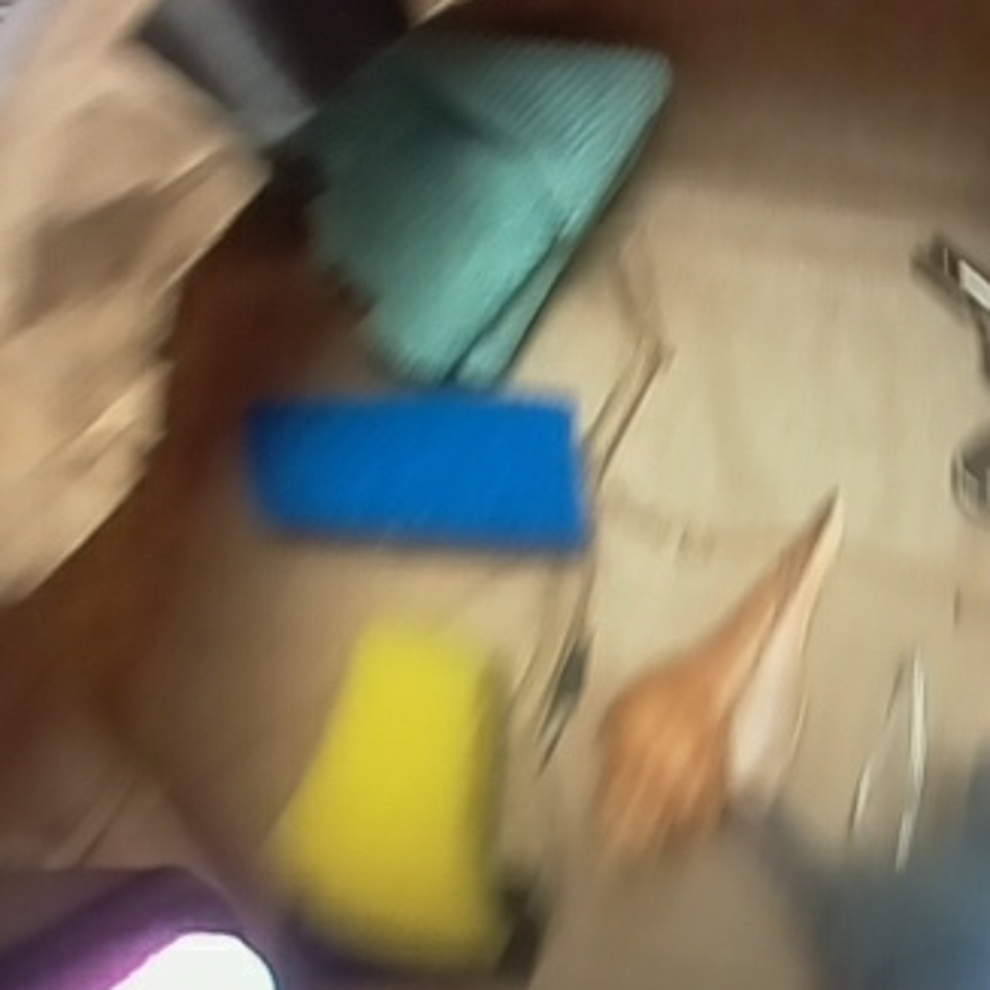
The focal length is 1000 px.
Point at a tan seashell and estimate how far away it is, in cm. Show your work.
Location: (725, 752)
Edges: (698, 645), (793, 747)
Apparent span = sqrt((793 - 698)**2 + (747 - 645)**2) = 139 px
Physical span ~ 2.9 cm
Depth = focal length * physical span / apparent span = 1000 * 2.9 / 139 = 20.9 cm
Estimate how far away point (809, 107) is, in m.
0.208
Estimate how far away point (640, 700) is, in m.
0.198
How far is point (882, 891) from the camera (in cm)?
20.1
